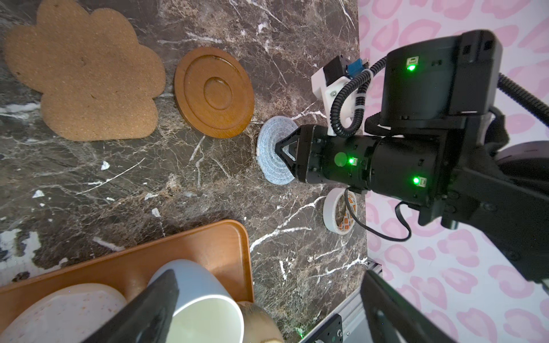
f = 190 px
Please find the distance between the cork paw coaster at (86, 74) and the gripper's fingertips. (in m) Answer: 0.238
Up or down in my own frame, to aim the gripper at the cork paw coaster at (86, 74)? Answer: up
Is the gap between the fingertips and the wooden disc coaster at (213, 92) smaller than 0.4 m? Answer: yes
